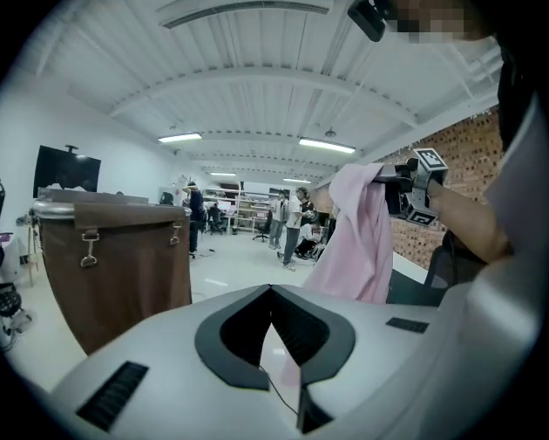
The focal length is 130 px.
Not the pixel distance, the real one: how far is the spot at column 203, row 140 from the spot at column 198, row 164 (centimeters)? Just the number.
242.9
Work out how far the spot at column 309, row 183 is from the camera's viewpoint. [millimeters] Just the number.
5318
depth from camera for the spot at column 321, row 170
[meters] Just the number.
4.470
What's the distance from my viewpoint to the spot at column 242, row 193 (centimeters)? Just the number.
503.4
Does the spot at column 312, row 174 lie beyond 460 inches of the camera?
no
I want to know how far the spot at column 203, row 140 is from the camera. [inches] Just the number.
109.9
